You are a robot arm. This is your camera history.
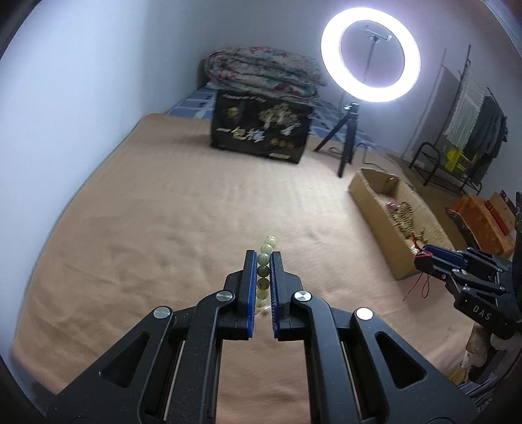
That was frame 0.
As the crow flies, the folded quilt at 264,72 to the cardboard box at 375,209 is 103cm.
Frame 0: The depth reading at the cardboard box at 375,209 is 34cm.
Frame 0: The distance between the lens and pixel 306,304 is 7cm.
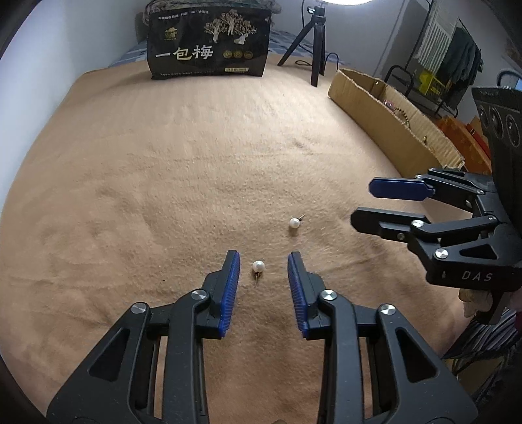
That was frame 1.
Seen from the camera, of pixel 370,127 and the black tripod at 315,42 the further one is the black tripod at 315,42.
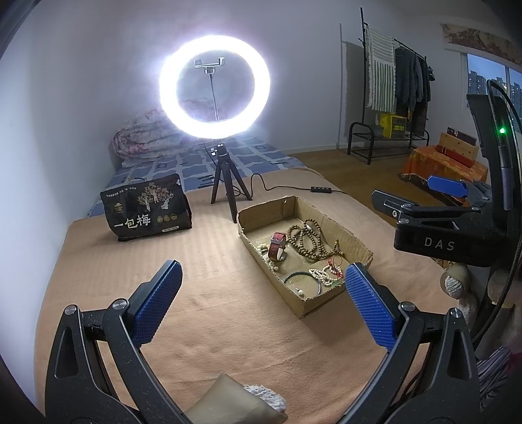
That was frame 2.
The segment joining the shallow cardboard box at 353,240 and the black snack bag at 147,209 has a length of 48cm.
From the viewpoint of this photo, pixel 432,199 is 117cm away.
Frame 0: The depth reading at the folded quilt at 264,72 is 98cm.
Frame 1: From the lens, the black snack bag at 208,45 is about 28cm away.
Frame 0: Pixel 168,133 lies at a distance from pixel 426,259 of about 60cm.
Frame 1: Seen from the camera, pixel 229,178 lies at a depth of 18cm.
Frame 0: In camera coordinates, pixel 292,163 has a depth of 49cm.
